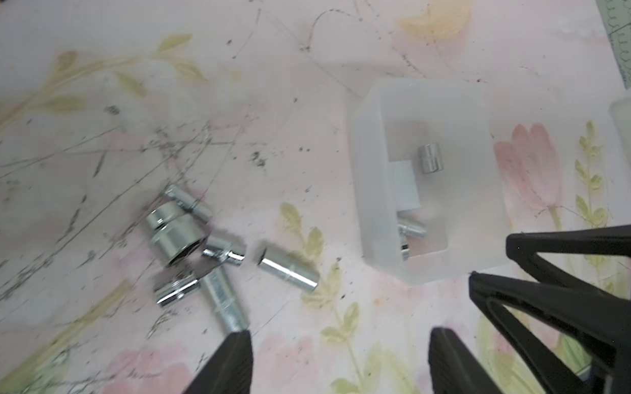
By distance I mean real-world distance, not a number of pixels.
Judging from the image, how far is point [233, 336] from point [238, 214]?
=> 0.190m
How far off is point [233, 336] from whoever took this picture?
=> 0.095m
Point [265, 158] — depth?
=> 0.290m
Between point [94, 115] and point [378, 70], which is further from where the shot was taken?
=> point [378, 70]
I need to know: is point [512, 361] nearer the camera than point [504, 41] is? Return a boolean.
=> true
Find the distance between point [238, 214] and the camera.
=> 0.279m
